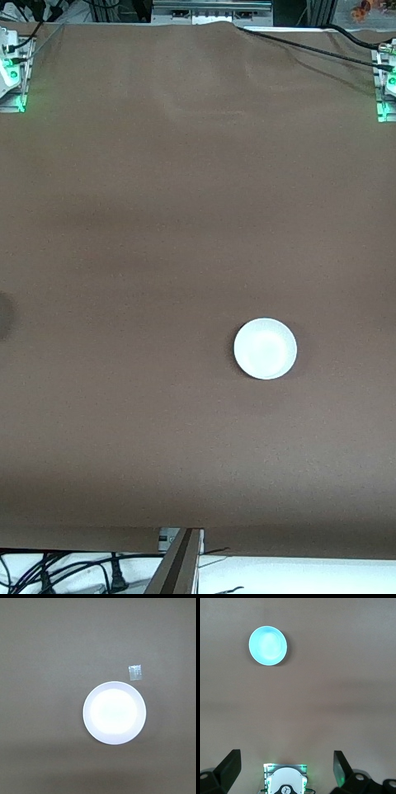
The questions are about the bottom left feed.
(1) Could you tell me how far apart the pink bowl at column 115, row 712 and pixel column 8, row 729 really are?
A: 323 mm B: 219 mm
Solution: B: 219 mm
(2) Find the depth of pixel column 180, row 760.
A: 250 mm B: 530 mm
Solution: B: 530 mm
(3) What depth would a depth sensor at the camera report for the pink bowl at column 115, row 712?
A: 531 mm B: 335 mm
Solution: A: 531 mm
(4) What's the camera's distance to pixel column 59, row 698?
A: 311 mm B: 532 mm
Solution: B: 532 mm
(5) Please verify whether the lens is less than 1000 mm from pixel column 8, row 729.
A: No B: Yes
Solution: B: Yes
(6) how far between pixel column 180, row 760 and pixel column 80, row 640
A: 170 mm B: 318 mm C: 1123 mm D: 598 mm
Solution: B: 318 mm
